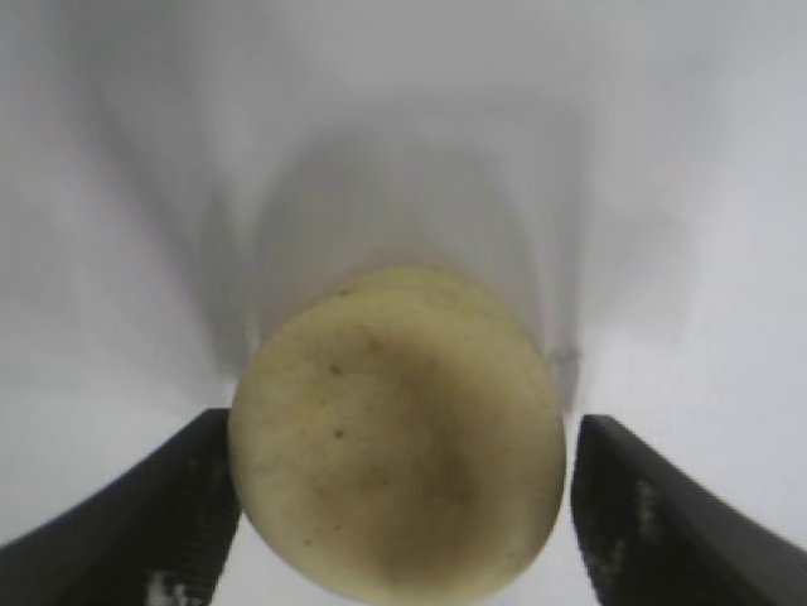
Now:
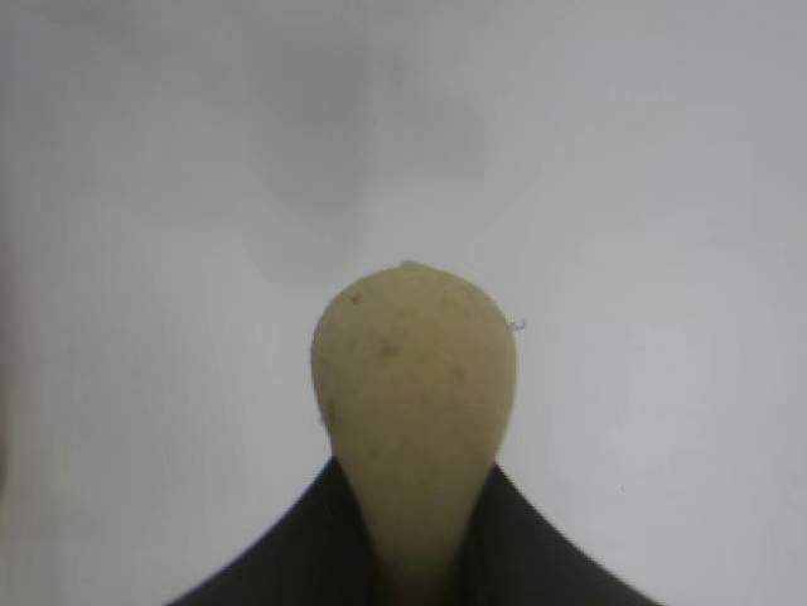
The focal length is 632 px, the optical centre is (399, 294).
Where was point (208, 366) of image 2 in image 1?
[61, 419]
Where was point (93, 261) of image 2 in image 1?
out of view
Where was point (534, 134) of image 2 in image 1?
[583, 29]
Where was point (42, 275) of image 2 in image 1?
out of view
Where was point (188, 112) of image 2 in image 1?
out of view
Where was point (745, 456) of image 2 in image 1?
out of view
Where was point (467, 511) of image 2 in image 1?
on the gripper
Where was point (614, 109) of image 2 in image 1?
out of view
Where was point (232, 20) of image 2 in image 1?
out of view
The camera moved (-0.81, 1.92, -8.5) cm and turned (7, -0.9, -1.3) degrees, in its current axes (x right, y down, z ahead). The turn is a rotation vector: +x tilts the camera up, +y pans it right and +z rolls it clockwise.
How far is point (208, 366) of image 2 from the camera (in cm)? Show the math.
In image 1: (61, 419)
Lens distortion: small
Corrected for the turn = (61, 419) rotated by (-7, 0.9, 1.3) degrees = (60, 492)
Parallax in x = 60 − 208 = -148 px
Pixels from centre = 60 − 399 = -339 px
Depth = (focal length × move right − pixels from centre × move ahead) / parallax = (632 × (-0.81) − (-339) × (-8.5)) / (-148) = (-511.92 − 2881.5) / (-148) = -3393.42 / (-148) = 22.9 cm
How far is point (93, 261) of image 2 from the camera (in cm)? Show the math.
In image 1: out of view, so can't triangulate
Estimated depth ≈ 22.2 cm
